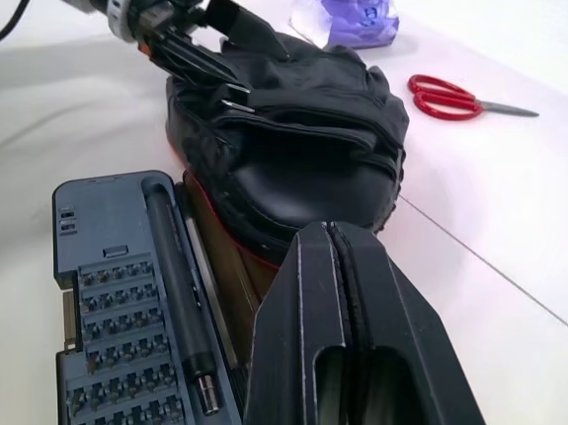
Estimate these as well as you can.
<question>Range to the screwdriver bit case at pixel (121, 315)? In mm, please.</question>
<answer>Close to 213 mm.</answer>
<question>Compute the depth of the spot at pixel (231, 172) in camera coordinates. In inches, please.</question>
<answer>About 8.9 in from the camera.</answer>
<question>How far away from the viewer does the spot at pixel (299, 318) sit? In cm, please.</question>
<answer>Maybe 6.1 cm.</answer>
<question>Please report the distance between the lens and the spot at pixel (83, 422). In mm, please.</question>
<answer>I'd say 172 mm.</answer>
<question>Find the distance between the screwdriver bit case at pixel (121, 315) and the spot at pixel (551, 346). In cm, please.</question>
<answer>I'd say 27.7 cm.</answer>
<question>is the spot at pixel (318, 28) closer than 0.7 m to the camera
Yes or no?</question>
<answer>yes</answer>
